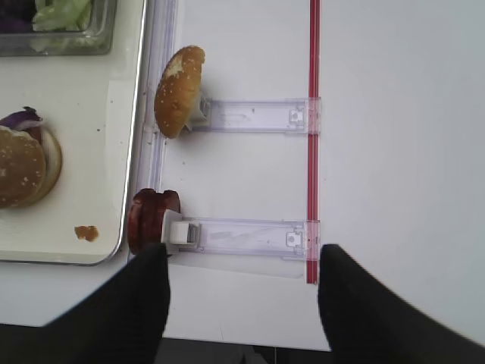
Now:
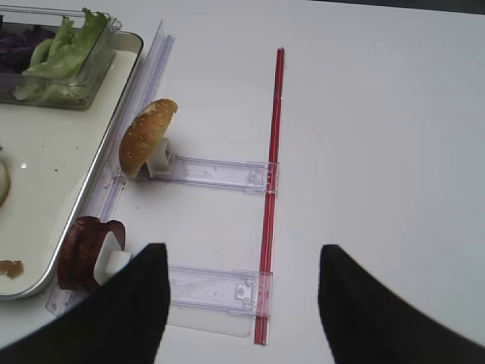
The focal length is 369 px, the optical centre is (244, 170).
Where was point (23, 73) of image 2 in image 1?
[35, 27]
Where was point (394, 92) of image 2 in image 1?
out of view
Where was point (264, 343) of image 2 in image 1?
[315, 283]
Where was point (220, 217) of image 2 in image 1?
[264, 165]
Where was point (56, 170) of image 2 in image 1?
[98, 129]
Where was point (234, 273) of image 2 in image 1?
[283, 221]
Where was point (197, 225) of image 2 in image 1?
[243, 176]
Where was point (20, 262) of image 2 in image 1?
[93, 227]
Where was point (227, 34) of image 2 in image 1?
out of view
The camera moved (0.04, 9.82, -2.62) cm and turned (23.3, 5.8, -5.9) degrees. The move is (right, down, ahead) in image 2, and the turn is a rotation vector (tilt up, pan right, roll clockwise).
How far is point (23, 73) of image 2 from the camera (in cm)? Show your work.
Same point in image 1: (35, 27)
Lens distortion: small
Corrected for the turn = (35, 27) rotated by (-23.3, -5.8, 5.9) degrees = (10, 158)
Disparity in y = 158 - 73 = 85 px
Pixels from centre = 158 - 170 = -12 px
Depth = (focal length × move down - pixels from centre × move ahead) / disparity = (369 × 9.82 - (-12) × (-2.62)) / 85 = (3623.58 - 31.44) / 85 = 3592.14 / 85 = 42.3 cm
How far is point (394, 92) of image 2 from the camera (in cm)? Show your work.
Same point in image 1: out of view, so can't triangulate
Depth ≈ 49.2 cm
